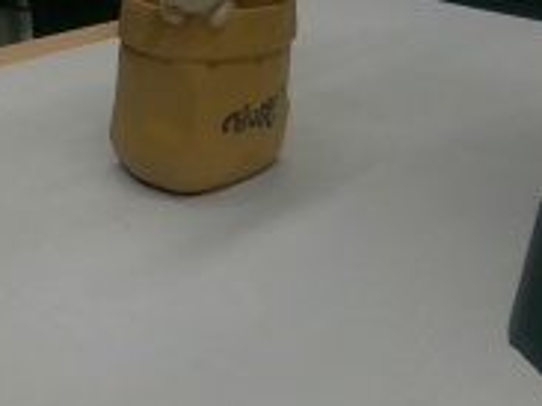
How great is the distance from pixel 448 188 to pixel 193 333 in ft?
0.513

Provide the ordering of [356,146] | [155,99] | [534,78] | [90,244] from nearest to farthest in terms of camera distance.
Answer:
[90,244] → [155,99] → [356,146] → [534,78]

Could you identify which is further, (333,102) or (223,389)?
(333,102)

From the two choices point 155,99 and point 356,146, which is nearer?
point 155,99

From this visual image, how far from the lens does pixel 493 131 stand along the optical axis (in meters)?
0.374

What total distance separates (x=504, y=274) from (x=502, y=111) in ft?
0.573

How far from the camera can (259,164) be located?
30.0 cm

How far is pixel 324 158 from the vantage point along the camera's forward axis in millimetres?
330

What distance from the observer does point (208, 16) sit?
252 mm

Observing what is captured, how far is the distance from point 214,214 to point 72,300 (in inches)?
3.12

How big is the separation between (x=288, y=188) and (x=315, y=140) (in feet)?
0.184

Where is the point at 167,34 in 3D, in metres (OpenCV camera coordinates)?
(-0.041, -0.066, 0.255)

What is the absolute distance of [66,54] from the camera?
1.467 ft

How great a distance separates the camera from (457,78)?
449 mm

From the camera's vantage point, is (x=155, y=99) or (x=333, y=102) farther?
(x=333, y=102)

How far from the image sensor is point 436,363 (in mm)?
208

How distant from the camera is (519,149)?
356mm

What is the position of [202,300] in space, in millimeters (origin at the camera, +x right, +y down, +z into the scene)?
(-24, 34, 223)

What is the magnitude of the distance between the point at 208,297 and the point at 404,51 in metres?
0.326

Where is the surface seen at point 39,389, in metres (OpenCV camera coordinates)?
(-0.068, 0.055, 0.178)

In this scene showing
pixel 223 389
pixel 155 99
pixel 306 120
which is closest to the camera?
pixel 223 389

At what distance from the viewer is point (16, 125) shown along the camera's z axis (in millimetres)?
339

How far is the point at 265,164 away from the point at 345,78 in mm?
154
